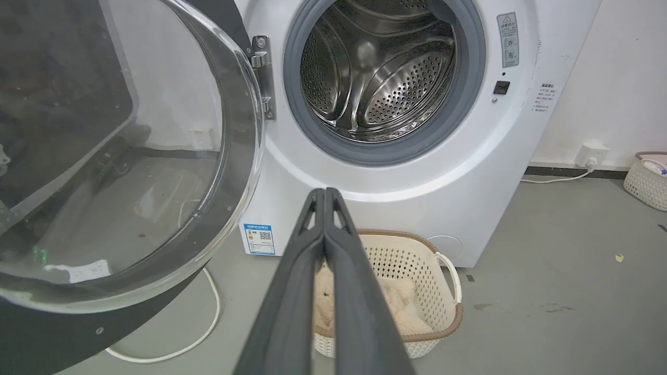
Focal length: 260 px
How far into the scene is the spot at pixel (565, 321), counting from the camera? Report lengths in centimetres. I'd estimate 57.7 centimetres.
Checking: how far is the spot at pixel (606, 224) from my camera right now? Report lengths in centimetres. About 84.4 centimetres.
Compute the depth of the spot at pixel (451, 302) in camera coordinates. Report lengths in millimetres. Somewhere near 466 millimetres.
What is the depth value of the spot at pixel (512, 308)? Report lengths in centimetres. Depth: 60.6 centimetres.
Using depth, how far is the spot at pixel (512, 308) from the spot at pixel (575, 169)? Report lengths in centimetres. approx 84.6 centimetres
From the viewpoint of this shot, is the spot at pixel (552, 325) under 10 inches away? no
